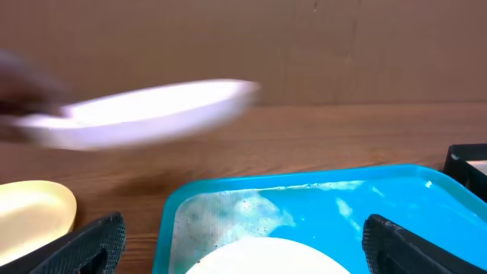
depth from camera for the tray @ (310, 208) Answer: 0.325 metres
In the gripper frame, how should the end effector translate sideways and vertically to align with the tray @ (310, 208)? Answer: 0.085 metres right and 0.154 metres down
